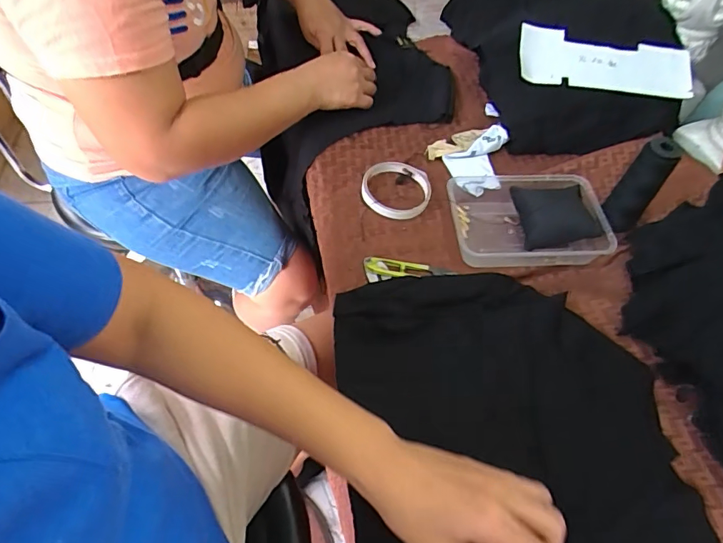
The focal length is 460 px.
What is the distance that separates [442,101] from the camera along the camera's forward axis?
2.333ft

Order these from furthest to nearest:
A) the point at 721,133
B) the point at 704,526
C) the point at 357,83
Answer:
the point at 721,133 → the point at 357,83 → the point at 704,526

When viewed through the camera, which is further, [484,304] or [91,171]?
[91,171]

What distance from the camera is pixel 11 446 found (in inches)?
8.32

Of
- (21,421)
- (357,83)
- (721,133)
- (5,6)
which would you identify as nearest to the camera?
(21,421)

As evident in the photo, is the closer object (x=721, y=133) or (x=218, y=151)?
(x=218, y=151)

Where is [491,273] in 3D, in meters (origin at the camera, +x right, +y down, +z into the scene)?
(0.146, 0.002, 0.513)

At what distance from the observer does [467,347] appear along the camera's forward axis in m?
0.444

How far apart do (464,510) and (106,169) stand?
2.136 ft

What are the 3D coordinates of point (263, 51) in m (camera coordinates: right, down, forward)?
(-0.212, -0.477, 0.994)

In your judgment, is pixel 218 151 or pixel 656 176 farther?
pixel 218 151

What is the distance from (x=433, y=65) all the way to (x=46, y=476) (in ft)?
2.466

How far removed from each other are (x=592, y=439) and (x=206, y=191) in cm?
61.3

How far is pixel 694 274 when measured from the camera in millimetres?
441

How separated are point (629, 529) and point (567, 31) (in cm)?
58.8

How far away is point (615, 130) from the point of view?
60.9cm

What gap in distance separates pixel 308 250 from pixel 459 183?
31.8 centimetres

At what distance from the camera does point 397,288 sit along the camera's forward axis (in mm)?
479

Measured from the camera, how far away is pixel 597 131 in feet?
1.988

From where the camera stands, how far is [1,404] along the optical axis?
218 millimetres

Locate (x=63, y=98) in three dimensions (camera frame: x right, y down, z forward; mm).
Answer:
(-376, -219, 578)

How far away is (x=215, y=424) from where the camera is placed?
490 mm

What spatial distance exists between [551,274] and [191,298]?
393 mm
